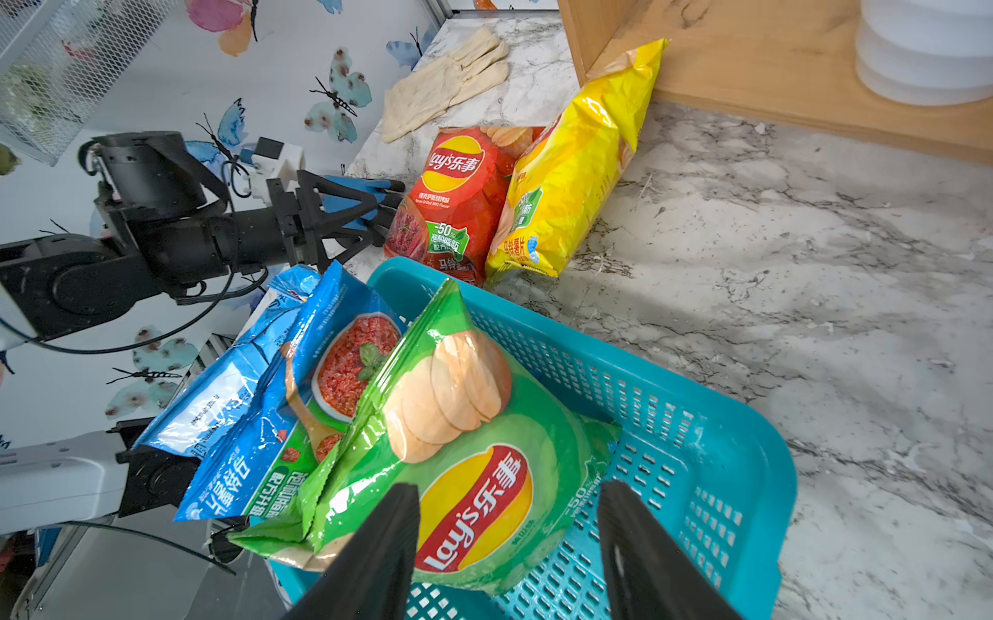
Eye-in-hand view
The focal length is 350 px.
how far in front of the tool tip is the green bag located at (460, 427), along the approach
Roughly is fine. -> Something like 7cm.
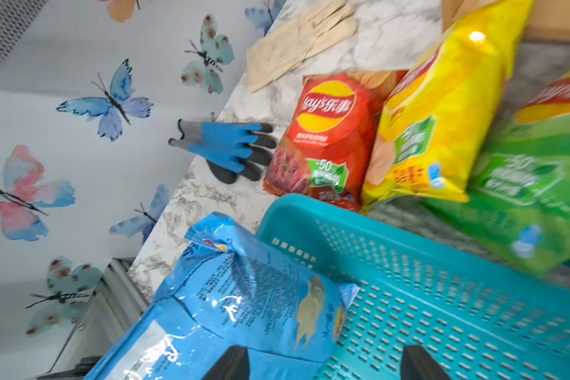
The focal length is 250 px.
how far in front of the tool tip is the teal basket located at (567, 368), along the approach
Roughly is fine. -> Something like 8cm.
